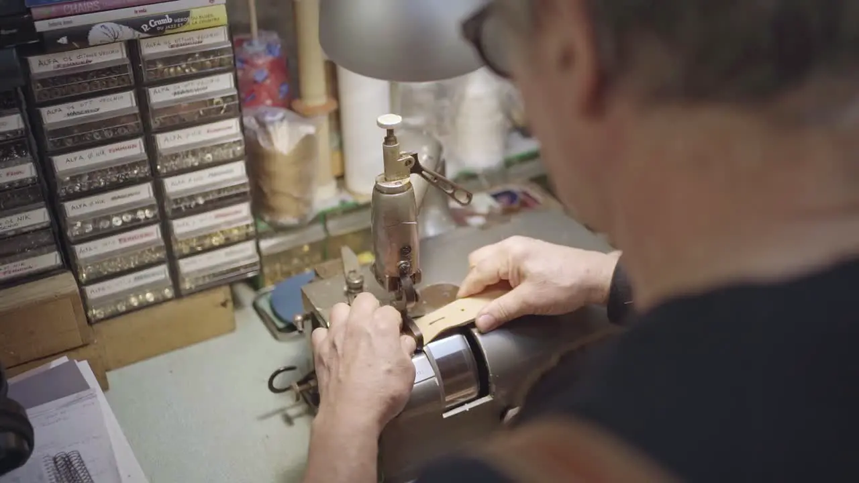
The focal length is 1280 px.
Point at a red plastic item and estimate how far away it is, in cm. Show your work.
Pixel: (262, 71)
Edge pixels: (249, 35), (272, 106)
Size in the image = √((272 - 249)² + (106 - 35)²) = 75 px
True size ≈ 9.8 cm
Depth = focal length · true size / size in the image = 1280 · 9.8 / 75 = 167.3 cm
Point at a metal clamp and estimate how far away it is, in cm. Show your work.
Pixel: (439, 181)
Edge pixels: (407, 153), (470, 202)
Size in the image = √((470 - 407)² + (202 - 153)²) = 80 px
True size ≈ 8.6 cm
Depth = focal length · true size / size in the image = 1280 · 8.6 / 80 = 137.6 cm
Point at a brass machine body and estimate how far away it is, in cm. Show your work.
Pixel: (396, 221)
Edge pixels: (391, 115), (399, 308)
Size in the image = √((399 - 391)² + (308 - 115)²) = 193 px
True size ≈ 20.1 cm
Depth = focal length · true size / size in the image = 1280 · 20.1 / 193 = 133.3 cm
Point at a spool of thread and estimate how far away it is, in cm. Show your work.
Pixel: (361, 127)
Edge pixels: (361, 76), (362, 196)
Size in the image = √((362 - 361)² + (196 - 76)²) = 120 px
True size ≈ 16.1 cm
Depth = focal length · true size / size in the image = 1280 · 16.1 / 120 = 171.7 cm
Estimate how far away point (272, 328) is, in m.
1.68
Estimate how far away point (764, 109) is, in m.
0.85
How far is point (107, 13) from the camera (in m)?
1.40
